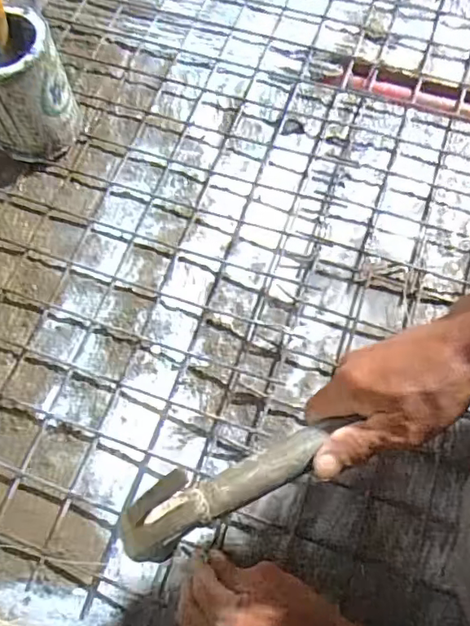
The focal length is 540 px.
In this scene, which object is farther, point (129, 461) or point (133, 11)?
point (133, 11)

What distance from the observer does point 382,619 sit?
46.0cm

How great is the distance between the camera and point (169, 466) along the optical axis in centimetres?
52.1

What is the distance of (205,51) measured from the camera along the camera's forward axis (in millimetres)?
717

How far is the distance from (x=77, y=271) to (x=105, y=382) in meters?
0.134

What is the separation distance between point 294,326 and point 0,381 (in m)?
0.311

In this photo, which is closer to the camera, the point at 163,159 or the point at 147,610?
the point at 147,610

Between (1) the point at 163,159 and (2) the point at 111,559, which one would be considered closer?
(2) the point at 111,559

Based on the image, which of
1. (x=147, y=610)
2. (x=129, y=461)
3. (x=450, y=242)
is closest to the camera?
(x=147, y=610)

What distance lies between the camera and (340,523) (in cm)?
50.1

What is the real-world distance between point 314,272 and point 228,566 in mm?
311

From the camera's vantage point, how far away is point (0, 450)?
0.523 metres

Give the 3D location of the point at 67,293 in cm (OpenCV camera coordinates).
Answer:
(-18.5, -2.2, 59.1)

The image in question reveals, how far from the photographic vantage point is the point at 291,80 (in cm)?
70.1

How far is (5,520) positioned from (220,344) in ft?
0.865

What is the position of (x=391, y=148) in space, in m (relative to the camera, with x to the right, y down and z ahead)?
(0.192, -0.202, 0.672)

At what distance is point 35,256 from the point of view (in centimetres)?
60.8

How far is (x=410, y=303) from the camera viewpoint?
1.943 ft

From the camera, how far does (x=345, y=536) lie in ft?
1.631

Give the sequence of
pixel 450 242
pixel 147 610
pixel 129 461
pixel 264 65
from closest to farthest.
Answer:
pixel 147 610, pixel 129 461, pixel 450 242, pixel 264 65

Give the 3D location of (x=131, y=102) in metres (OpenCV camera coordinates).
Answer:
(-0.132, -0.268, 0.688)

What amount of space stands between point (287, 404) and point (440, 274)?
0.735ft

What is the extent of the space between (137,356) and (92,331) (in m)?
0.057
